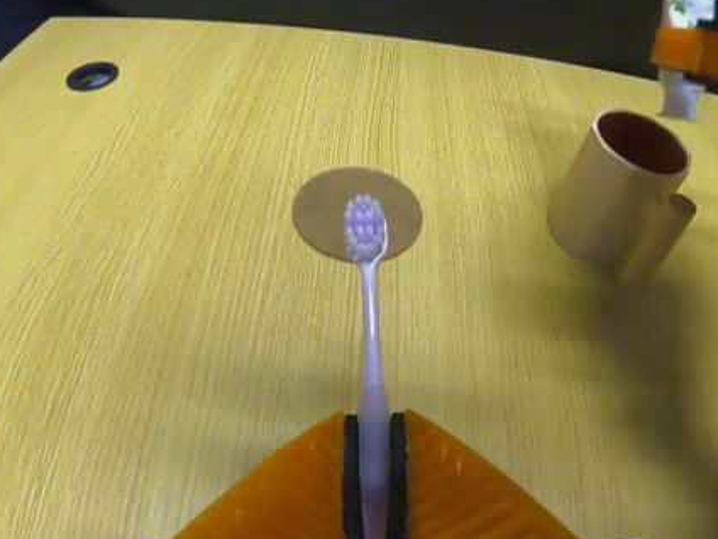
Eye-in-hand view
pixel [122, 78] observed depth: 19.5 inches
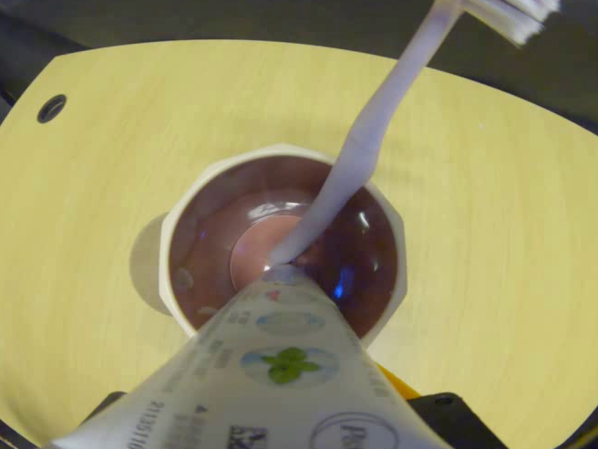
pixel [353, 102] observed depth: 8.8 inches
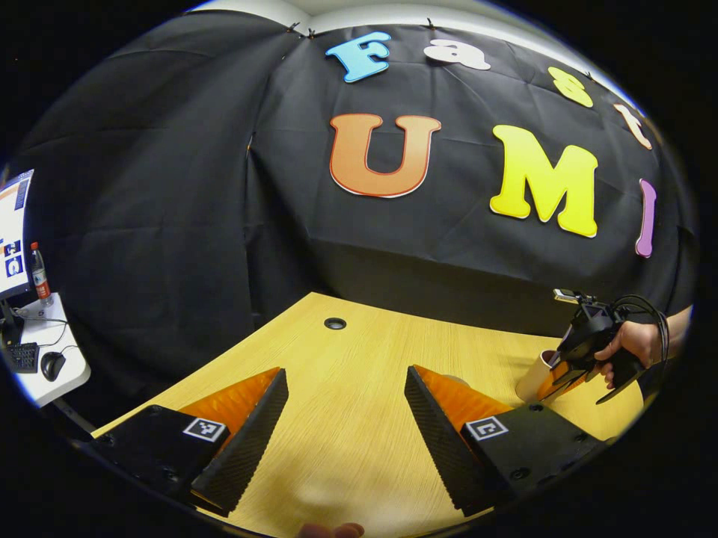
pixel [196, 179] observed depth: 20.9 inches
